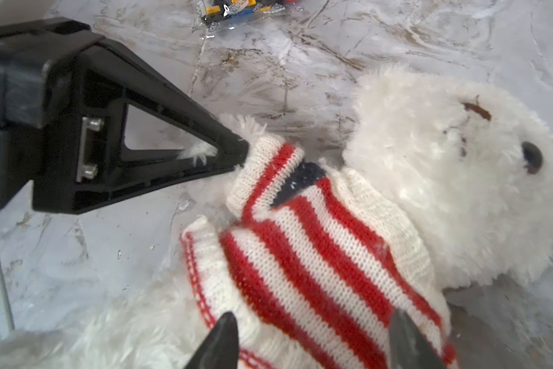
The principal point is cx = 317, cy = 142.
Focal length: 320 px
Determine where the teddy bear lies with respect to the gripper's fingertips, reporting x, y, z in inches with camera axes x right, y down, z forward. (2.4, -0.9, 2.1)
